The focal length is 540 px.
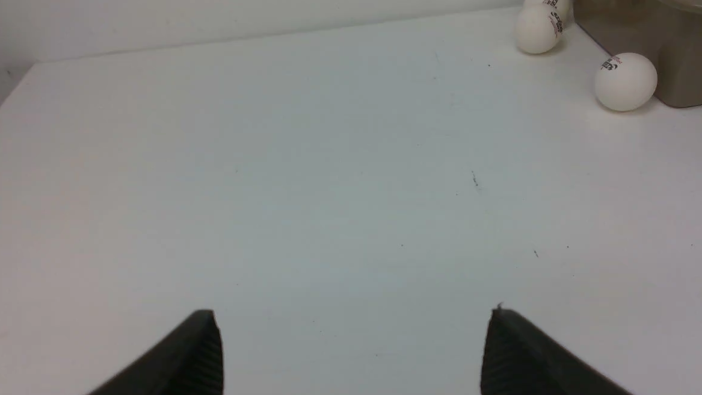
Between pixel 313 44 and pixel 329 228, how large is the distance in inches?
9.78

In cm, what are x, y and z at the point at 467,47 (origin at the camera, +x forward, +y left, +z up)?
(49.9, -10.6, 13.6)

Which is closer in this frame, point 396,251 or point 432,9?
point 396,251

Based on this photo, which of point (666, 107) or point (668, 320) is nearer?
point (668, 320)

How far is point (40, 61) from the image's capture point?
21.32 inches

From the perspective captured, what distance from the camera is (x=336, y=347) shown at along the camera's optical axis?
27.2 centimetres

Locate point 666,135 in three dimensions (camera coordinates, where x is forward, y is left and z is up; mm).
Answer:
(389, -221, 43)

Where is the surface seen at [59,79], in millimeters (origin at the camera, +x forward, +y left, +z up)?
(496, 265, 107)

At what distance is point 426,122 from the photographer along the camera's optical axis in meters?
0.415

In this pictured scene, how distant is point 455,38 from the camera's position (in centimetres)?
51.3

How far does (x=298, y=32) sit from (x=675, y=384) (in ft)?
1.430

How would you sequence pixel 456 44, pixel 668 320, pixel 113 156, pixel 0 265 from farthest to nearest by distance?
pixel 456 44 → pixel 113 156 → pixel 0 265 → pixel 668 320

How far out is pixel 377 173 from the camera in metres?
0.373

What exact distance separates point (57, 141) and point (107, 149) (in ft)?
0.149

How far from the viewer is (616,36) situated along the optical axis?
438mm

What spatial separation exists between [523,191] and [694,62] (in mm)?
144

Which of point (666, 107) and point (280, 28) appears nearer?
point (666, 107)

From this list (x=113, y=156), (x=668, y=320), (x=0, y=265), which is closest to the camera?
(x=668, y=320)

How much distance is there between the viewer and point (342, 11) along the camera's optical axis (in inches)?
21.21

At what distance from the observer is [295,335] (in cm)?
27.9

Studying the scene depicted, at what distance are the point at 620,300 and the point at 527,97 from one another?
0.646 ft

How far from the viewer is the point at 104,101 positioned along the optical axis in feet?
1.522

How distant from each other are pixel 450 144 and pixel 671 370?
0.198 metres
